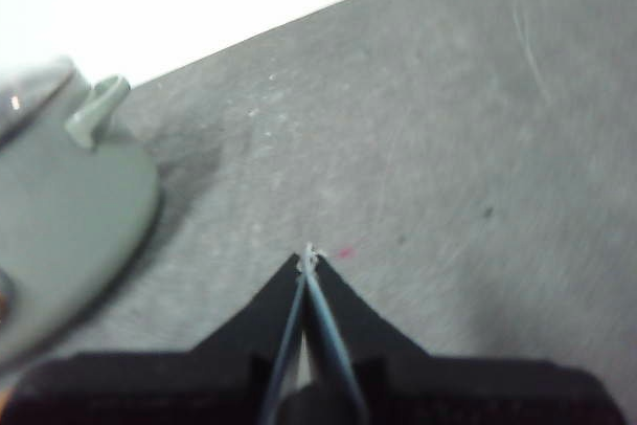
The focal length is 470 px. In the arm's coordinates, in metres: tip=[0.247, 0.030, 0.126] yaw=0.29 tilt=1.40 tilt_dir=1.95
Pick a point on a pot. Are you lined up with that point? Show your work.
Pot: at (50, 185)
Spot straight below the gripper: below the image
Gap right in the image ≈ -0.197 m
Gap up in the image ≈ 0.168 m
Image right, in the arm's axes = (cos(yaw), sin(yaw)) = (cos(0.29), sin(0.29)) = (0.958, 0.286)
Image up, in the arm's axes = (-sin(yaw), cos(yaw)) = (-0.286, 0.958)
Move = gap right × image right + gap up × image up = -0.197 × (0.958, 0.286) + 0.168 × (-0.286, 0.958) = (-0.237, 0.105) m
Target = tip + move = (0.247, 0.030) + (-0.237, 0.105) = (0.010, 0.135) m
Length of the move = √((-0.237)² + 0.105²) = 0.259 m
Lined up (within 0.02 m)? 0.259 ≥ 0.02, so no
